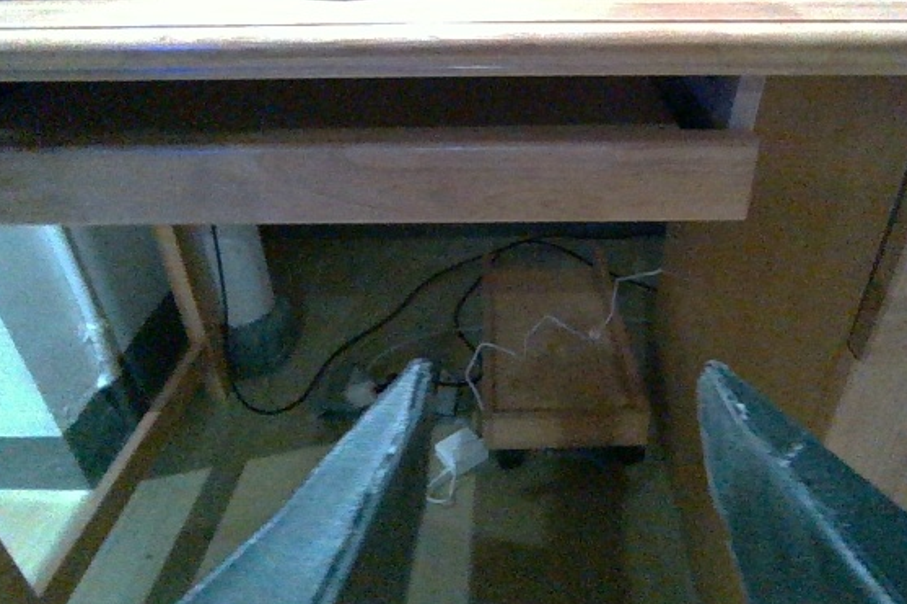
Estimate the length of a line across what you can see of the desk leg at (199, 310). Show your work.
Physical size ≈ 7.2 cm
Edge pixels: (181, 316), (220, 304)
Size in the image = sqrt((220 - 181)^2 + (316 - 304)^2) = 41 px
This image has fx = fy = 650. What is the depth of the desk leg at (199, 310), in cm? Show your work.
Distance = focal length * physical size / size in the image = 650 * 7.2 / 41 = 114.1 cm
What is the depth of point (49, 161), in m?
0.35
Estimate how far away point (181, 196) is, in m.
0.35
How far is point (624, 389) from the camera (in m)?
1.13
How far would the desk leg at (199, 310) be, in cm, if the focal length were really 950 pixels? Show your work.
Distance = focal length * physical size / size in the image = 950 * 7.2 / 41 = 166.8 cm
